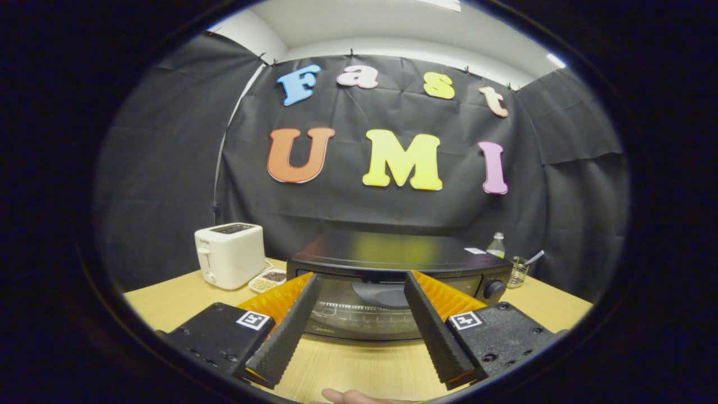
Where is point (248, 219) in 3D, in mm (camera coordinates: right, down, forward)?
(-515, 49, 703)

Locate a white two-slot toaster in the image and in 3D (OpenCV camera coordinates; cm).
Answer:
(230, 255), at (-30.1, 11.9, 32.1)

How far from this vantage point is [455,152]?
0.753 metres

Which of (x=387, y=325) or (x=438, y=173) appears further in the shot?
(x=438, y=173)

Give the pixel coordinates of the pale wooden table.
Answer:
(359, 365)

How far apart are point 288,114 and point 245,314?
973mm

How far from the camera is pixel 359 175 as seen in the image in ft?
2.436

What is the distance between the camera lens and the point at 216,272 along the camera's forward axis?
0.297 metres

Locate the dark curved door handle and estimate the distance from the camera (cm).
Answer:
[380,293], 18.9 cm

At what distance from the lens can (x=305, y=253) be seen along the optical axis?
230 mm

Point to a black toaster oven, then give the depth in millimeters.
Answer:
(392,264), 219 millimeters

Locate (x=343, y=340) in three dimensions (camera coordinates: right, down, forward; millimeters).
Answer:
(-35, 254, 230)

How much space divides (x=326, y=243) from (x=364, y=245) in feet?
0.213

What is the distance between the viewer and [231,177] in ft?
2.261

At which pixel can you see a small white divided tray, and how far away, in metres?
(268, 279), 0.413 metres

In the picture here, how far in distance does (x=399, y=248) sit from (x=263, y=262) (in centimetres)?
42.7

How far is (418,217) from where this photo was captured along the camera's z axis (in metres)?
0.724

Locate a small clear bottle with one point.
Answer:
(496, 246)

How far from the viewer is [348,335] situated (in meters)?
0.213

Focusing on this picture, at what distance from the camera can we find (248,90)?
28.00 inches

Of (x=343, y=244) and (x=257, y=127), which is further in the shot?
(x=257, y=127)

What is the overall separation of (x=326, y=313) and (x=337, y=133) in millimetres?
783

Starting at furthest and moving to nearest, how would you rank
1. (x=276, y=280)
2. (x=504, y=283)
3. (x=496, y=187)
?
(x=496, y=187) → (x=276, y=280) → (x=504, y=283)
